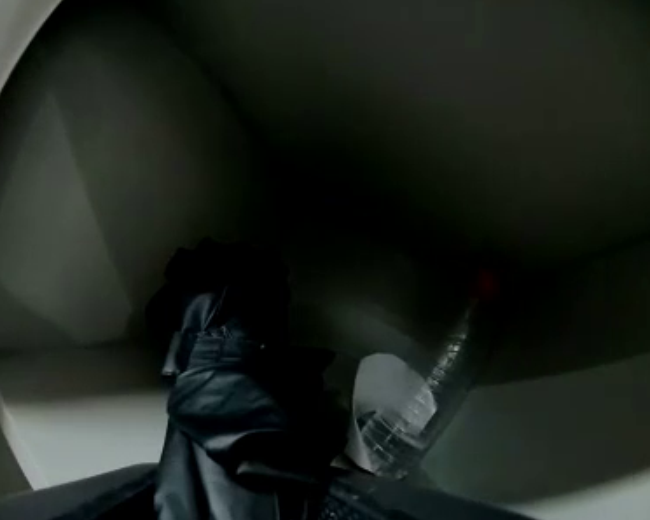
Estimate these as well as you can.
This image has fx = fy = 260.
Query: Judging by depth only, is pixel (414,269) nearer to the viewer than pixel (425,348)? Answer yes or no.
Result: No
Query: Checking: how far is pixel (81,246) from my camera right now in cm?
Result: 12.0 cm
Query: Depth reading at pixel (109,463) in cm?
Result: 6.8 cm
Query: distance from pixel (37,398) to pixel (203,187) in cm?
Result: 19.8 cm
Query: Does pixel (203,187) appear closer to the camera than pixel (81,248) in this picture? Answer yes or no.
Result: No
